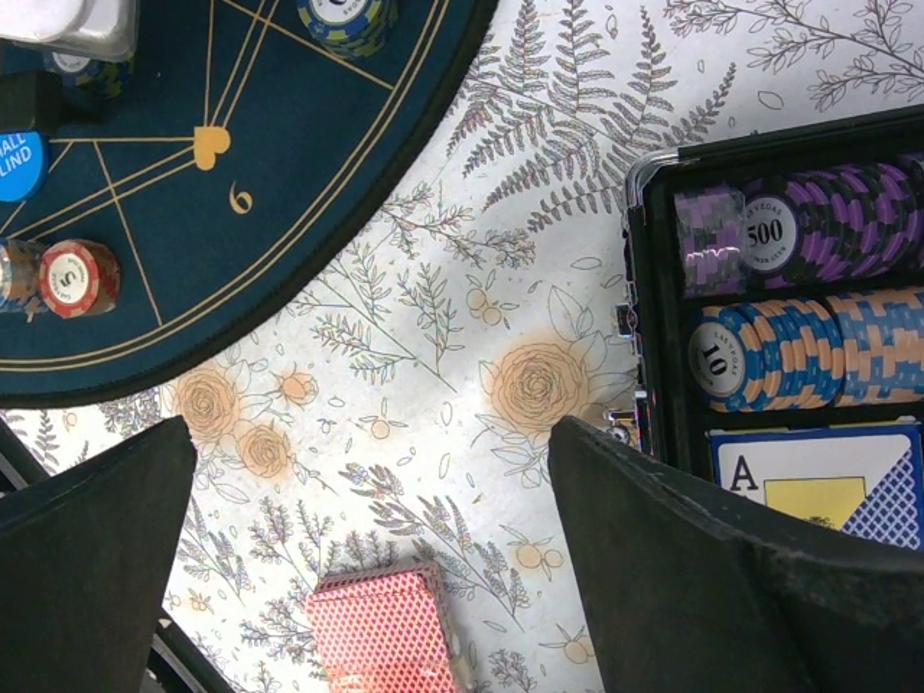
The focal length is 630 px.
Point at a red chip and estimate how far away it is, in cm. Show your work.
Position in the image: (80, 270)
Opposite edges: (41, 282), (120, 273)
Apparent size = sqrt((120 - 41)**2 + (282 - 273)**2) = 80 px
Physical size ~ 4.3 cm
Depth = focal length * physical size / apparent size = 630 * 4.3 / 80 = 33.9 cm
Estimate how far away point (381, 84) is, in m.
0.286
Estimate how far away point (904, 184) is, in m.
0.199
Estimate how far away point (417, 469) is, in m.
0.298
